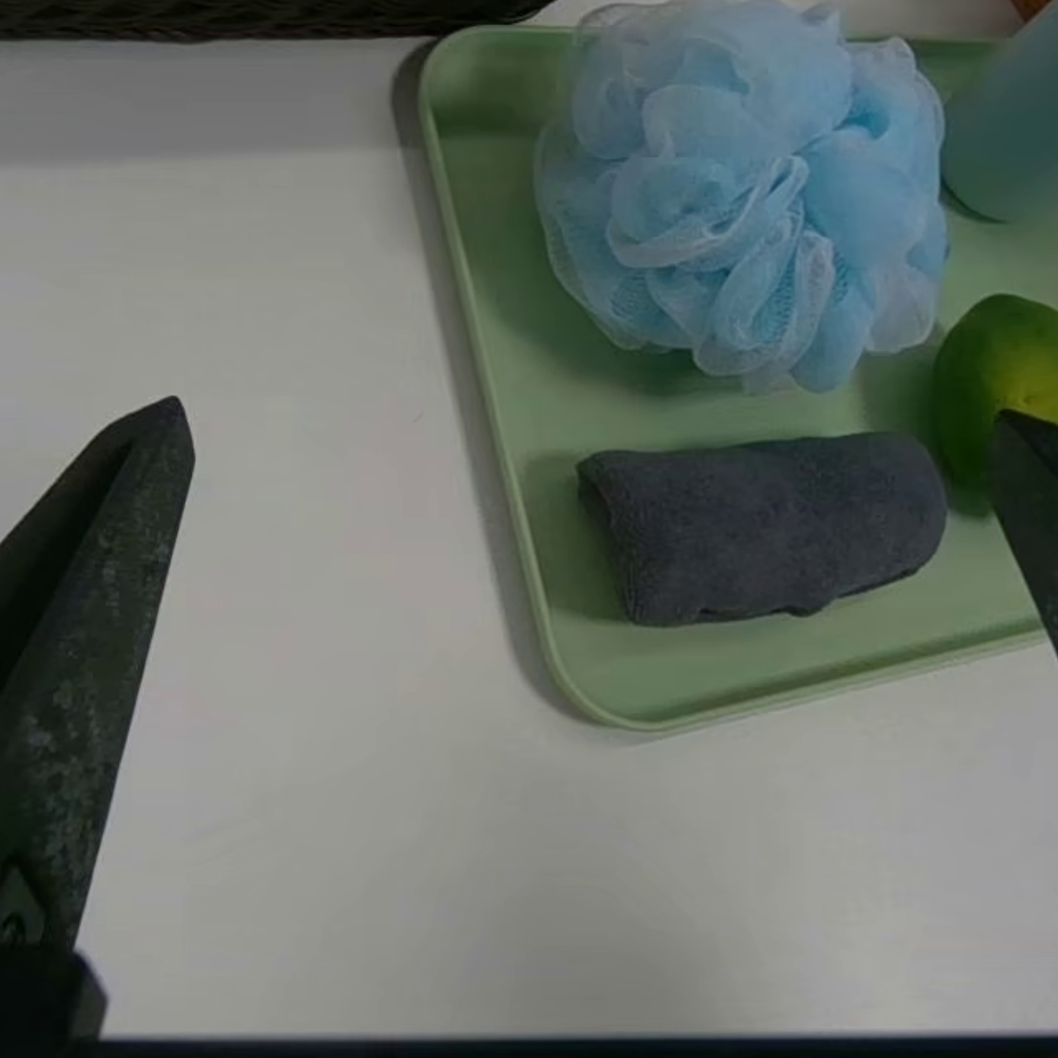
will need to grip the dark grey towel, how wide is it

56mm

